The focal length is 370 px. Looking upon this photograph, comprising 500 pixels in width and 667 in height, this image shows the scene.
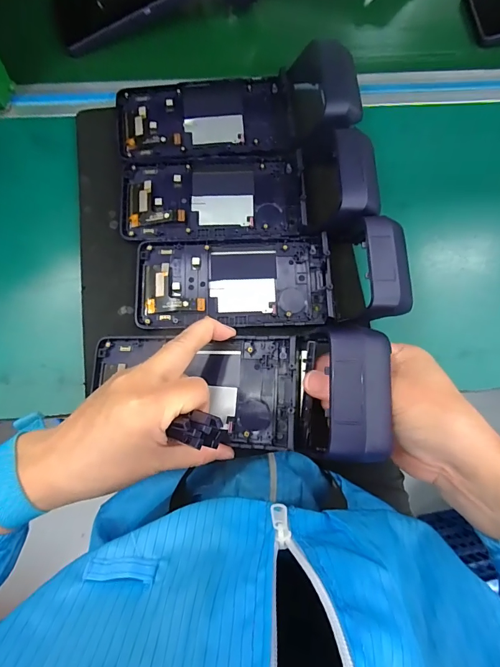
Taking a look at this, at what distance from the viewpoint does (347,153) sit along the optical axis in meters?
0.304

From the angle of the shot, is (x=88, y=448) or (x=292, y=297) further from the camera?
(x=292, y=297)

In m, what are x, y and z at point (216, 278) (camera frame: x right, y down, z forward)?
(-0.029, -0.048, 0.326)

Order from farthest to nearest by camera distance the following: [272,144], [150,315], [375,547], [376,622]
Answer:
[272,144], [150,315], [375,547], [376,622]

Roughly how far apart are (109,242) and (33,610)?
268 millimetres

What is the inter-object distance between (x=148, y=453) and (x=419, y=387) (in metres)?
0.170

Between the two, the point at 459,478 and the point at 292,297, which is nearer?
the point at 459,478

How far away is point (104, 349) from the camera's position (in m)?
0.304

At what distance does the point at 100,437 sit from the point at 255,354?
0.387ft

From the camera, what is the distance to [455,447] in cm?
20.6

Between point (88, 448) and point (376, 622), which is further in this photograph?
point (88, 448)

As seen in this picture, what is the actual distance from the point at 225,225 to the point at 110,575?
0.271 meters

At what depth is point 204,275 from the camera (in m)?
0.326

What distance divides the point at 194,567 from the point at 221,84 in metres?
0.411

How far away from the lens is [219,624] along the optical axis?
0.170 meters

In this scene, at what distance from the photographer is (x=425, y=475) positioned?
0.228 metres

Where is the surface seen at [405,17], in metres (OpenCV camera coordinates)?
(0.198, -0.404, 0.474)

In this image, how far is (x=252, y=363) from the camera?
27.5 cm

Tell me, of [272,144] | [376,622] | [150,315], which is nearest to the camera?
[376,622]

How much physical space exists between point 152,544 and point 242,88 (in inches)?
15.75

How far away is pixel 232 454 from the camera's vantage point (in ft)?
0.865

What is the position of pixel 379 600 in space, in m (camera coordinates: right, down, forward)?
(0.056, 0.116, 0.161)

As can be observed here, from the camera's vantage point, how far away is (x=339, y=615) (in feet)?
0.471
